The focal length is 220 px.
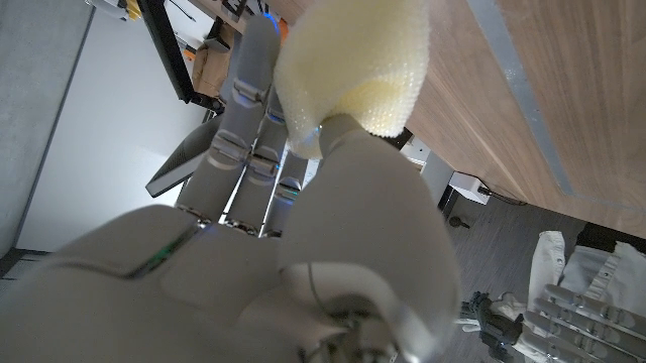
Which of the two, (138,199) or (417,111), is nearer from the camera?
(417,111)

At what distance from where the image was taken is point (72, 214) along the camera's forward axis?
1628 millimetres

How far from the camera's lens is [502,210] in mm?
1655

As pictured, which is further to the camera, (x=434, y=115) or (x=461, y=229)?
(x=461, y=229)

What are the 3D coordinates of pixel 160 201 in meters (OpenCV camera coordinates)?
(-1.326, 0.111, 1.884)

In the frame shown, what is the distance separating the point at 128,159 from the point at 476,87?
220.2cm

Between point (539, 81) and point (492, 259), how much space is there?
1.837 metres

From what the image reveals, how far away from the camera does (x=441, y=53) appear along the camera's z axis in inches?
10.49

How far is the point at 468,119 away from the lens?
38.1cm

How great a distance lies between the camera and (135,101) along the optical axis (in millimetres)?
1663

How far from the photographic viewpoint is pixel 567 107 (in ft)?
0.831

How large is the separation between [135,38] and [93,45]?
24.4 centimetres

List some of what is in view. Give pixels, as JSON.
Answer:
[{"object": "sponge", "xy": [352, 69]}]

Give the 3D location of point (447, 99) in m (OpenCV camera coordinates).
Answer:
(0.203, -0.127, 0.352)

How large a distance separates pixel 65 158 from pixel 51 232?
505 mm

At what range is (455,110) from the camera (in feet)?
1.218

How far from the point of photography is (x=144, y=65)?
1.636 metres

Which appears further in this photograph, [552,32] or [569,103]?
[569,103]
